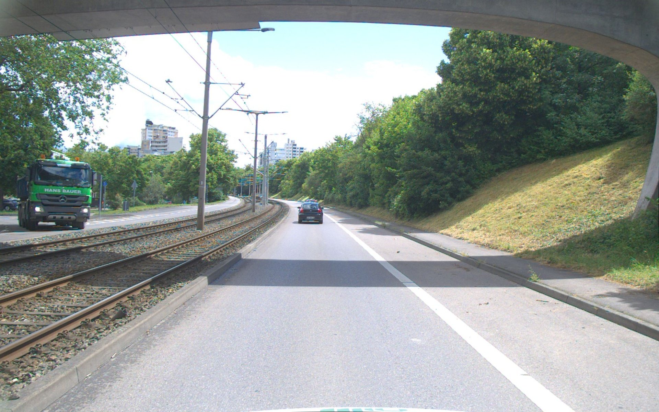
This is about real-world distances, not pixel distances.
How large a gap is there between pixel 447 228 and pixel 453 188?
520cm

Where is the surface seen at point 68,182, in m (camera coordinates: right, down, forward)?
(-12.43, -0.91, 25.88)

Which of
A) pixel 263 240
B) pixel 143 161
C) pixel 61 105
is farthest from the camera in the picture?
pixel 143 161

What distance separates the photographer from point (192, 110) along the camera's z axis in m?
28.0

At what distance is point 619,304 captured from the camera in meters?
8.31

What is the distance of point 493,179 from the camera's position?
3169cm

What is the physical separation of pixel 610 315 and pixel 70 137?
27.3 metres

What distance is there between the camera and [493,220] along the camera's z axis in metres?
23.8

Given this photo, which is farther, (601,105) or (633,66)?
(601,105)

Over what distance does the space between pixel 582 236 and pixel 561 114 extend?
59.6 feet

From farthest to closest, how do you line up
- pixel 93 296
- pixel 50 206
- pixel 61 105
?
pixel 61 105 > pixel 50 206 > pixel 93 296

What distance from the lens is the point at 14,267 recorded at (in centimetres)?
1228

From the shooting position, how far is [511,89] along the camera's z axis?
29957 mm

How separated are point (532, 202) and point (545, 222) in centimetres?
359

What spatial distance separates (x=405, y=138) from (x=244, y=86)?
1120 centimetres

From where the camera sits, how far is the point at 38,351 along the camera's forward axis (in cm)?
590

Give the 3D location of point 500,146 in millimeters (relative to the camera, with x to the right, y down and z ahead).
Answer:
(9597, -3120, 32078)

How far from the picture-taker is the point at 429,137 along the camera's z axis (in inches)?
1266

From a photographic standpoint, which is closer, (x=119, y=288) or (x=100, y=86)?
(x=119, y=288)

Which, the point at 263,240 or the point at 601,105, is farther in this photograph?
the point at 601,105

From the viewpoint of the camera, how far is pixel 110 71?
91.8 feet

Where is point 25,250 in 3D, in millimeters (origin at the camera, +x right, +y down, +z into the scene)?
(-8754, 1281, 15679)

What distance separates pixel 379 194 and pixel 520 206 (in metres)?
28.0
